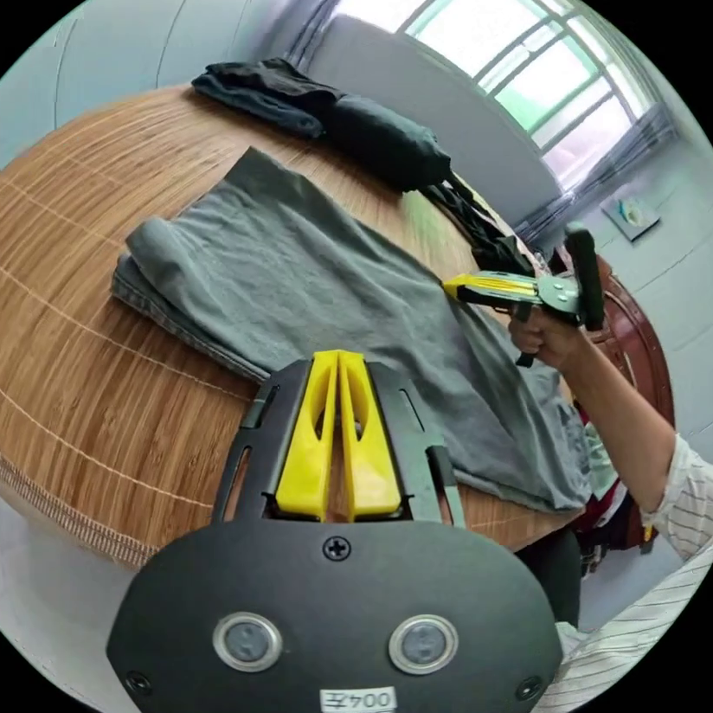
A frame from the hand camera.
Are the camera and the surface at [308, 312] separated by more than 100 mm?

yes

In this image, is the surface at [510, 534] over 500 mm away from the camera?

no

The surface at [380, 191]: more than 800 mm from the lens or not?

no

